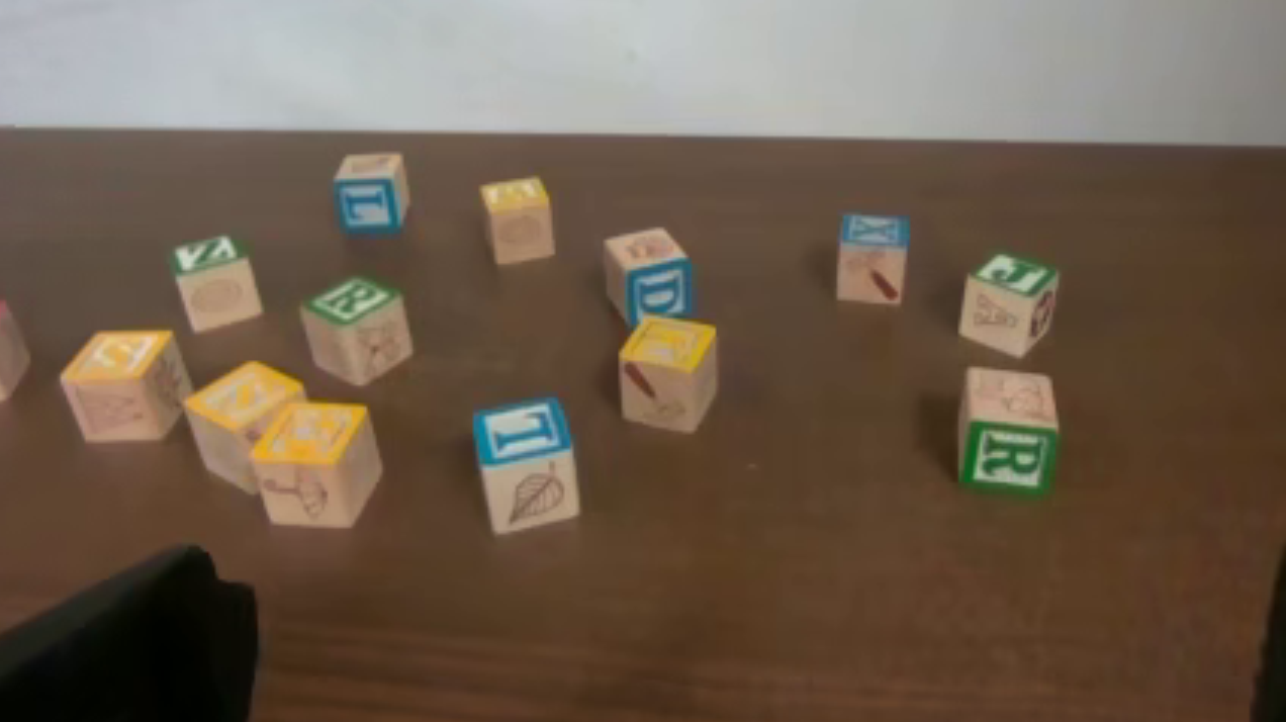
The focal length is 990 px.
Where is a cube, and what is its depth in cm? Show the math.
Position in the image: (523, 444)
Endpoints: (516, 404), (539, 526)
Size in the image = √((539 - 516)² + (526 - 404)²) = 124 px
True size ≈ 4.2 cm
Depth = focal length × true size / size in the image = 990 × 4.2 / 124 = 33.5 cm
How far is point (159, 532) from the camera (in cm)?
33.5
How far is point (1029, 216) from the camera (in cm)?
53.0
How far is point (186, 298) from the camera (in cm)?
43.9
